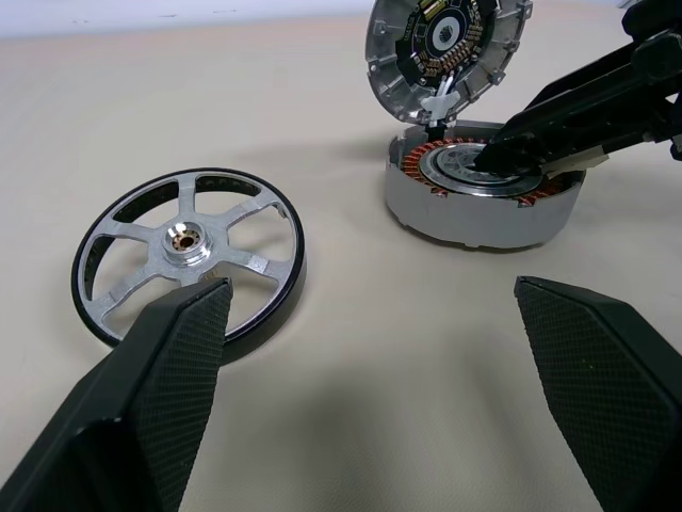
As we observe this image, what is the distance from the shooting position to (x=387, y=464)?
11.8cm

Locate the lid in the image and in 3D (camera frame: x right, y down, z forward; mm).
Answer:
(448,53), at (56, -104, 214)

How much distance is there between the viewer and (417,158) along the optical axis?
0.714ft

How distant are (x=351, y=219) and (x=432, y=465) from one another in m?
0.13

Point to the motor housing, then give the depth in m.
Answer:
(486,189), 0.187 m

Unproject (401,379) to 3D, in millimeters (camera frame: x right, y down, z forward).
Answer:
(20, 40, 138)

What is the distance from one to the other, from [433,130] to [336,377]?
15.5 centimetres

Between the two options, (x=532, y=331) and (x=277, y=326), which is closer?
(x=532, y=331)

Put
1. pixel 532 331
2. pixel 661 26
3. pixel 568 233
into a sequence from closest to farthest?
1. pixel 532 331
2. pixel 661 26
3. pixel 568 233

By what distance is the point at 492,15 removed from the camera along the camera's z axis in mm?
208

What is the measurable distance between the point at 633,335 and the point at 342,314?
10.7 cm

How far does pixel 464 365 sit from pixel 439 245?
2.81 inches

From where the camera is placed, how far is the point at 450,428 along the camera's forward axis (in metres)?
0.12

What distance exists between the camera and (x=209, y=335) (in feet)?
0.29

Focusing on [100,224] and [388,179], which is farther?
[388,179]

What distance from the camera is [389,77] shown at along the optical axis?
21.0cm

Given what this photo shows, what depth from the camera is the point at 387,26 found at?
193mm

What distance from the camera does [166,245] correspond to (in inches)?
5.86

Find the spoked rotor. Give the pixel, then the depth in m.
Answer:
(189, 253), 0.147 m

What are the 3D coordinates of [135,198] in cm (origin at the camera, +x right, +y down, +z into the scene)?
(-8.1, -2.3, 16.6)
